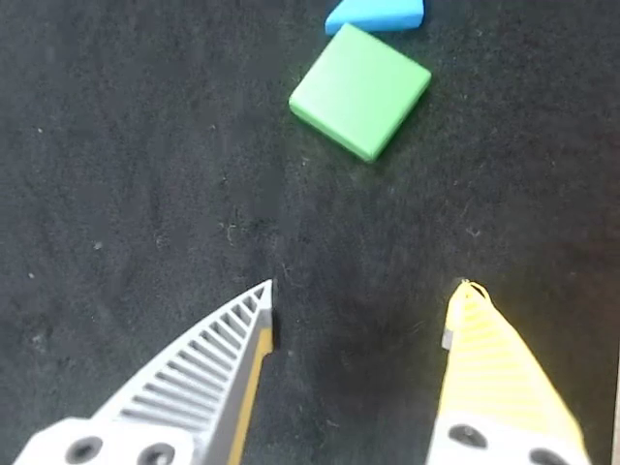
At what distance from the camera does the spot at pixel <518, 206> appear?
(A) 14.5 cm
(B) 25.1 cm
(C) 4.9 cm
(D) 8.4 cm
(A) 14.5 cm
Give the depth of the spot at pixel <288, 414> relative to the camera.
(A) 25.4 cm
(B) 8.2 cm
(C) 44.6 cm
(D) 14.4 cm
(D) 14.4 cm
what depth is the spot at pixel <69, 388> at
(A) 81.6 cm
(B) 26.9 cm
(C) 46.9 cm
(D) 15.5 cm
(D) 15.5 cm
